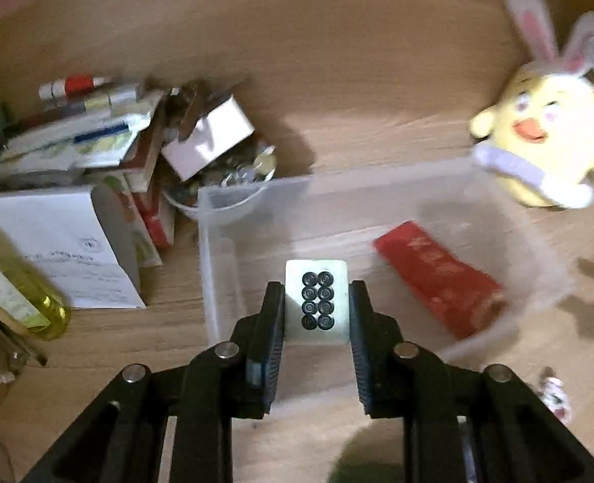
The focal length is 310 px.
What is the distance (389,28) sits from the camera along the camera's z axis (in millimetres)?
244

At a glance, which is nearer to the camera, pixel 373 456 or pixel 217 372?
pixel 217 372

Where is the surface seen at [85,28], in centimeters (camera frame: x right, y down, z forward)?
(-19.3, -17.9, 17.7)

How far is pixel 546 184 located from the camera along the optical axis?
248 mm

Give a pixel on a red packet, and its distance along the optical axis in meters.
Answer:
(439, 285), 0.244 meters

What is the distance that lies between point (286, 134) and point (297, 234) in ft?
0.385

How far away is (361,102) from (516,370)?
0.313 m

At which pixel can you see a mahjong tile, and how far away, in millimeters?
(316,301), 118 millimeters

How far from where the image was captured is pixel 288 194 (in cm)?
24.3

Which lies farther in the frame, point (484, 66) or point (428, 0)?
point (484, 66)

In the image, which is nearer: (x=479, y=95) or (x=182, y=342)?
(x=182, y=342)

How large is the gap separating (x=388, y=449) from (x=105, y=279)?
0.801 ft

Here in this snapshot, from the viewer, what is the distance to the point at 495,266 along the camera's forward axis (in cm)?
27.1

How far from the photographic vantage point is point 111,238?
0.602 ft

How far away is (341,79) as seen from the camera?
0.285 m

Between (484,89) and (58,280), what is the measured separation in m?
0.519

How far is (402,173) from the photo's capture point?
250mm

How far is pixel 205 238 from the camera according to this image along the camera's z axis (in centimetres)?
19.6

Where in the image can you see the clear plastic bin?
(216,270)

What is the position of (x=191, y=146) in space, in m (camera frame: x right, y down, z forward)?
(-0.085, -0.074, 0.230)
